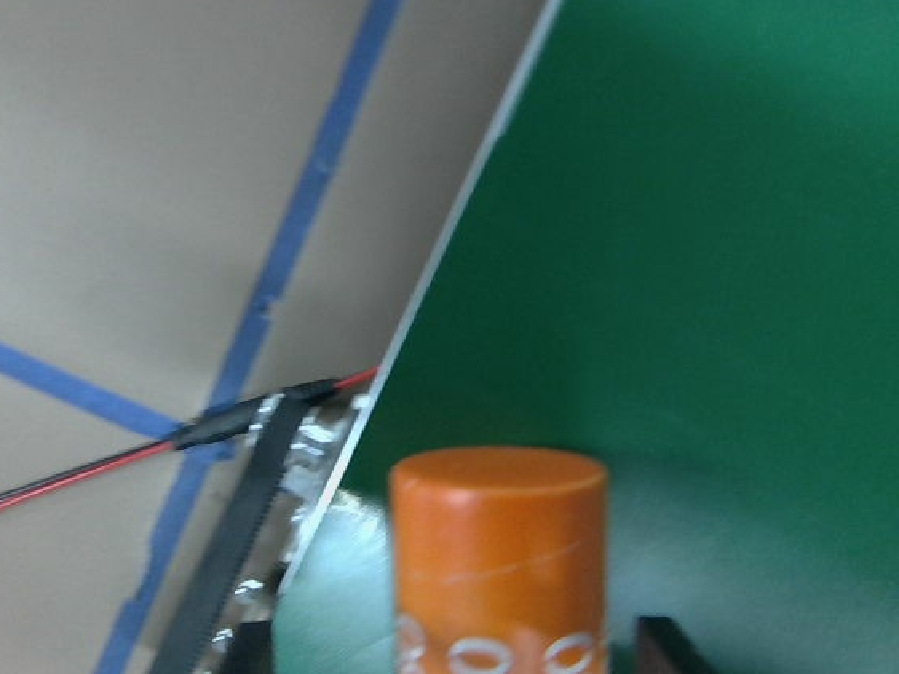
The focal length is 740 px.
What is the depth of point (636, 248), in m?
0.175
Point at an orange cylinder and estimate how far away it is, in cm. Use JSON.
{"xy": [500, 524], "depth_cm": 14.3}
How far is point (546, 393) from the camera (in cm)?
17.9
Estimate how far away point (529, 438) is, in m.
0.180
